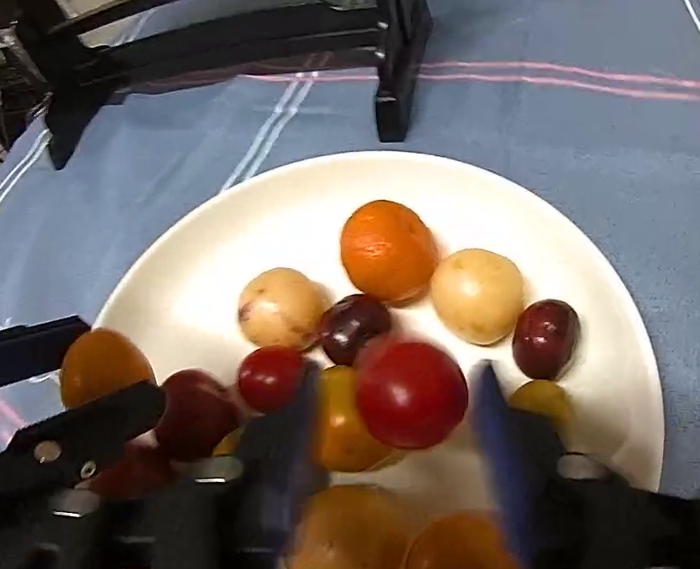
How far from the point at (300, 241) is the point at (696, 84), in centimetres? Leave out the unit.
Answer:
25.5
How far from the point at (202, 18) is the point at (364, 248), in centimetres? Leave out the unit.
Answer:
42.8
How far from the point at (98, 11) is the point at (584, 321), in centimetres? Leave out the unit.
Answer:
42.9
Between the point at (202, 18) and the point at (34, 440), which is nearer the lens?
Answer:
point at (34, 440)
Which is the more distant of the point at (300, 241) and the point at (98, 11)?
Answer:
point at (98, 11)
camera to the point at (696, 84) distance pls
(Unit: centimetres) Leave out the unit.
Answer:
22.6
